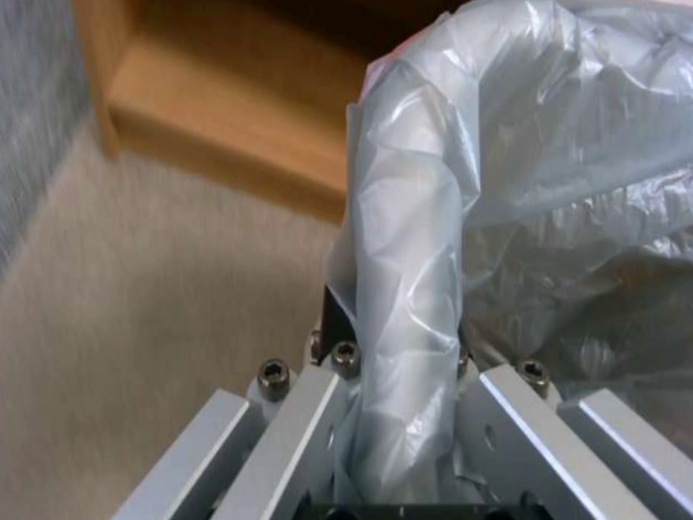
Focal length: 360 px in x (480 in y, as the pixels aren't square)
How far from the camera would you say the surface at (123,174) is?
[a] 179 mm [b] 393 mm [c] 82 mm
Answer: b
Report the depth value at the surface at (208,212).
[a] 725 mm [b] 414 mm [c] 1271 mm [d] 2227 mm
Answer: b
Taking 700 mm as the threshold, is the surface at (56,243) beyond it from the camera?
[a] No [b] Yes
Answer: a
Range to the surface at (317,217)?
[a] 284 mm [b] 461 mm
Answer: b
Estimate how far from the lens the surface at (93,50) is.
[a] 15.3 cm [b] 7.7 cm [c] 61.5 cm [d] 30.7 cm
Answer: d
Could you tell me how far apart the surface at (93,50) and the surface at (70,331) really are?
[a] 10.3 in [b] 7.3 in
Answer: b
